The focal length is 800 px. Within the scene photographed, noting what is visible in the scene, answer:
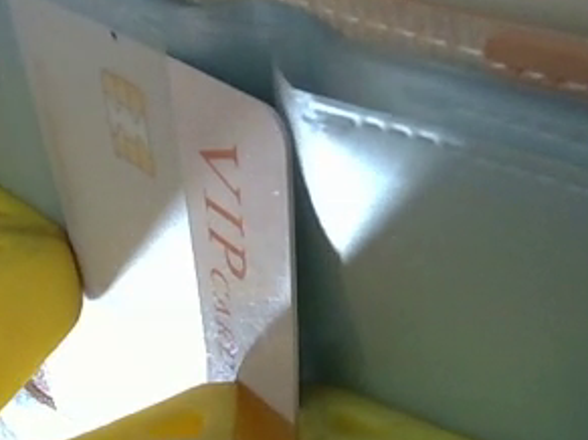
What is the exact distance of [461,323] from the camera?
72 millimetres

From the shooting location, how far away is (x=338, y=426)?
8.1cm

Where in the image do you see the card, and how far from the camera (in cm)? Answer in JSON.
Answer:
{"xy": [93, 160], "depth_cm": 10.0}

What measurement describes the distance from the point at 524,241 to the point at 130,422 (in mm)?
43

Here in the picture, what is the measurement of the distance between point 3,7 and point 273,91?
48mm

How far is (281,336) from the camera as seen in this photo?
0.274ft

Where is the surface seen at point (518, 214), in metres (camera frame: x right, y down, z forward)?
(0.017, 0.000, 0.063)

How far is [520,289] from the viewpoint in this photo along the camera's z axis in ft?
0.22

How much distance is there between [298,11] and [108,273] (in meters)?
0.06

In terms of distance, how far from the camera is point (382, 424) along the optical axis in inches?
3.20

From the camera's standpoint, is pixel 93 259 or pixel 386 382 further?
pixel 93 259

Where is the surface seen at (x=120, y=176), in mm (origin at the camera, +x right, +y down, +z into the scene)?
(-21, -5, 97)

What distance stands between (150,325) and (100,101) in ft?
0.11

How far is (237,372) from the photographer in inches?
3.70

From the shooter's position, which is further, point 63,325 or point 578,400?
point 63,325

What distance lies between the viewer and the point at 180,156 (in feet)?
0.28

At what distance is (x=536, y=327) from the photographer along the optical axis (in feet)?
0.22

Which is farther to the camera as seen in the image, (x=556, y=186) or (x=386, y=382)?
(x=386, y=382)
